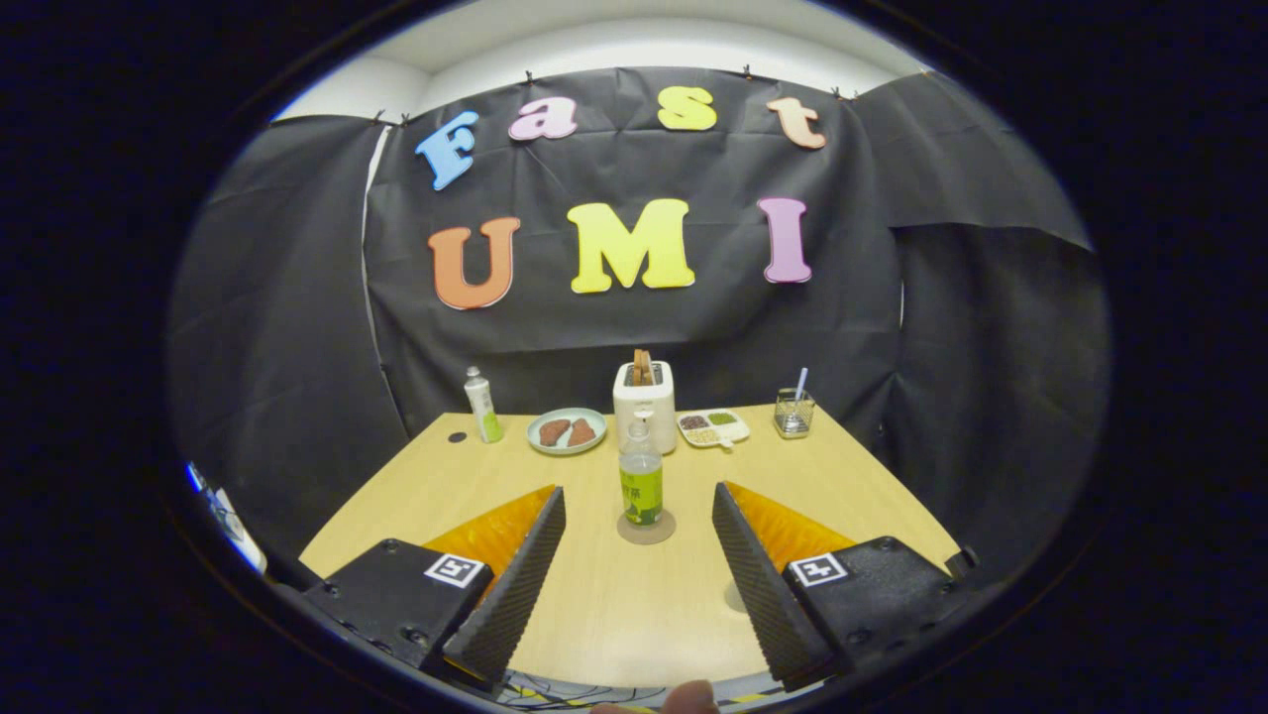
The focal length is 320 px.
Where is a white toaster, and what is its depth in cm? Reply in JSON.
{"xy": [649, 398], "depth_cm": 58.7}
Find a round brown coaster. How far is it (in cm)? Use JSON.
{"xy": [640, 534], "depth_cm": 41.4}
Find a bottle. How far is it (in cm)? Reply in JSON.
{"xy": [477, 385], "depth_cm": 65.5}
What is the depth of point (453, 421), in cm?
81.2
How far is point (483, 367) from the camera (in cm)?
88.6
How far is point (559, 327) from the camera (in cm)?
87.1
